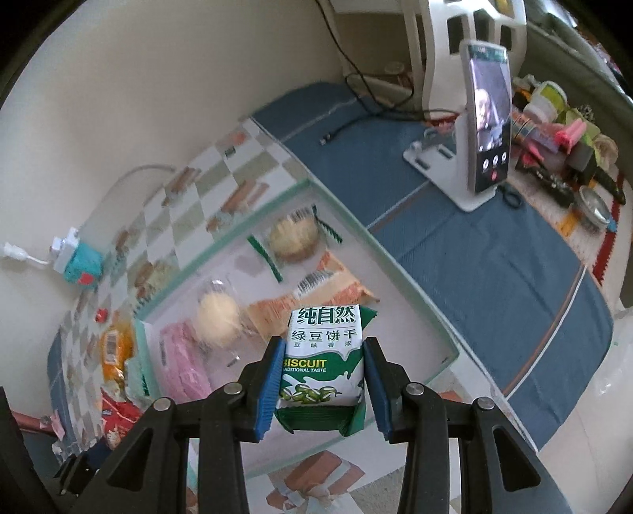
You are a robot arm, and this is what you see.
1. How far back is the white stand at x=449, y=176 relative to the green biscuit pack at x=323, y=356, as seen by the camera (cm)? Leave out the unit.
13.3
2. How far back is pixel x=173, y=385 relative to pixel x=277, y=352, as seen by the camera (cm)? Leave out the unit.
9.3
3. How far back is pixel x=380, y=98 relative to pixel x=175, y=300, as seen by the camera (cm)? Leave out the unit.
5.9
